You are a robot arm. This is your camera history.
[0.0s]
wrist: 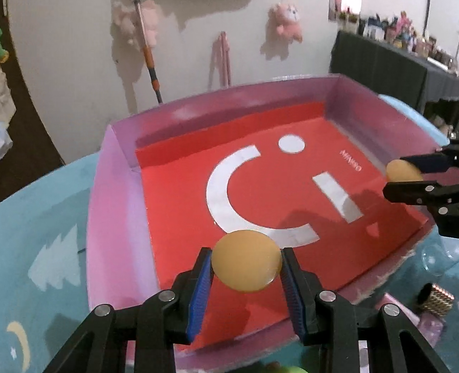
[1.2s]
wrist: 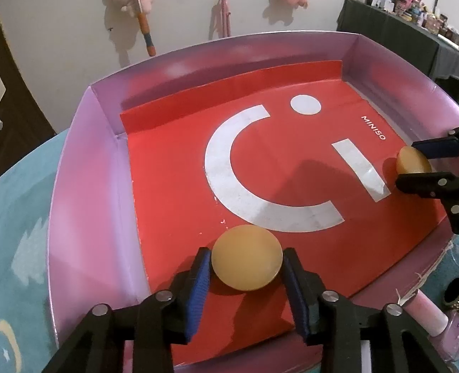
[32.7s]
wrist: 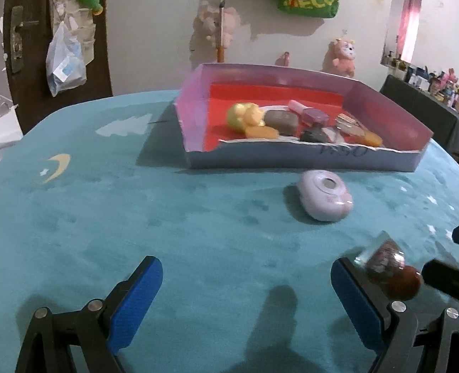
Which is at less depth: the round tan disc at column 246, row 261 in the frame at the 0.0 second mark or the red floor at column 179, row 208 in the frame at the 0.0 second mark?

the round tan disc

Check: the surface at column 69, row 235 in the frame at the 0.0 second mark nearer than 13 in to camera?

yes

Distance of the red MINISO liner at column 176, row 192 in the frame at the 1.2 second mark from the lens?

approximately 6.3 in

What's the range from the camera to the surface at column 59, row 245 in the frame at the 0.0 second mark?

approximately 7.3 in

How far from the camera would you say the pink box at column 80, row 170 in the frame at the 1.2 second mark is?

approximately 4.5 in

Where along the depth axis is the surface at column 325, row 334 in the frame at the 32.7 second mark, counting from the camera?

approximately 3.9 in

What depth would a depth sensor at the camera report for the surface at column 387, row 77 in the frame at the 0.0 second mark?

approximately 33.1 in

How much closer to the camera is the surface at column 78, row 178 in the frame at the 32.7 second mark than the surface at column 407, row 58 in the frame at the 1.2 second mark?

18.0 in

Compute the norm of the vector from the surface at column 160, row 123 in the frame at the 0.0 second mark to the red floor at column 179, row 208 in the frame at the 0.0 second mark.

approximately 3.9 in

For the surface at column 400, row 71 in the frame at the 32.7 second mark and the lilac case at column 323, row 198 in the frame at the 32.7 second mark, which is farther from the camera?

the surface at column 400, row 71 in the frame at the 32.7 second mark

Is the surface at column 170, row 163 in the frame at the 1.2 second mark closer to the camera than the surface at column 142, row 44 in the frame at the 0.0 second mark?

yes

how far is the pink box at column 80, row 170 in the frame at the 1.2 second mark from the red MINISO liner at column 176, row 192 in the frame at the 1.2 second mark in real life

approximately 2.8 in

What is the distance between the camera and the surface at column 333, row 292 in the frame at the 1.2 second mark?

approximately 2.7 in

